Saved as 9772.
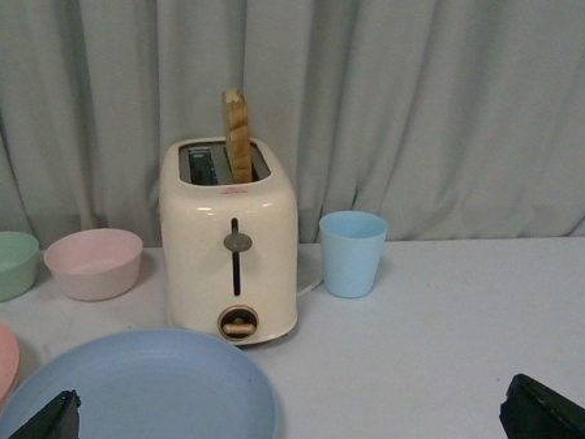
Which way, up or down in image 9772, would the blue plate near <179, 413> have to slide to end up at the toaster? up
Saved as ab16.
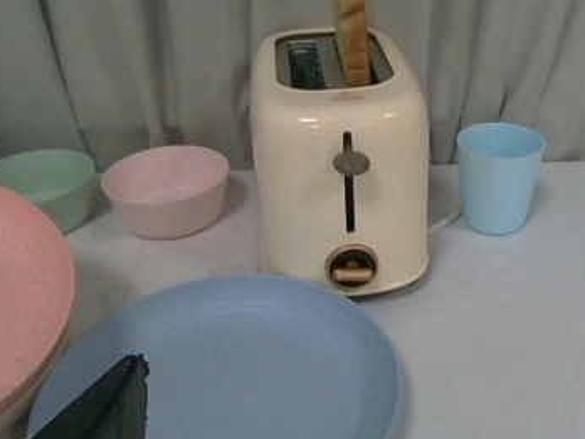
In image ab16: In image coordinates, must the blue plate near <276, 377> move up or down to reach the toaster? up
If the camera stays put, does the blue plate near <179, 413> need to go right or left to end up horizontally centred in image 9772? right
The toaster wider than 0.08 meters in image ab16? yes
